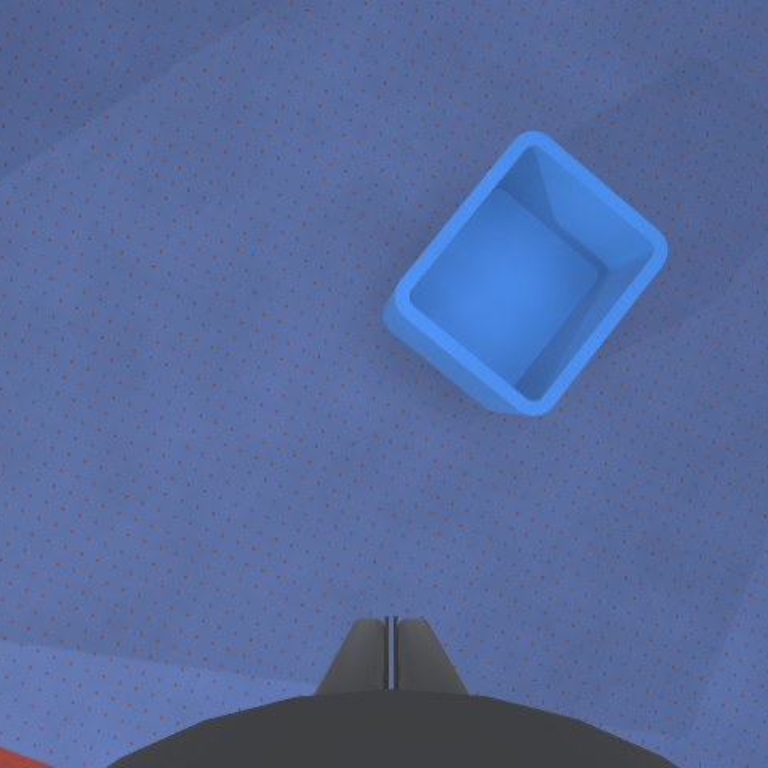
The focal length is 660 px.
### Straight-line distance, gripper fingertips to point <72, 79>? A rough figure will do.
Roughly 43 centimetres.

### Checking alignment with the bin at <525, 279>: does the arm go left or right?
Right.

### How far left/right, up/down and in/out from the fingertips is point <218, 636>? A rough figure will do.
11 centimetres to the left, 15 centimetres down, 28 centimetres forward.

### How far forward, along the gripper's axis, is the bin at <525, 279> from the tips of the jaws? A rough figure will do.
Roughly 33 centimetres.

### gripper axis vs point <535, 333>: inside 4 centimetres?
Nope.

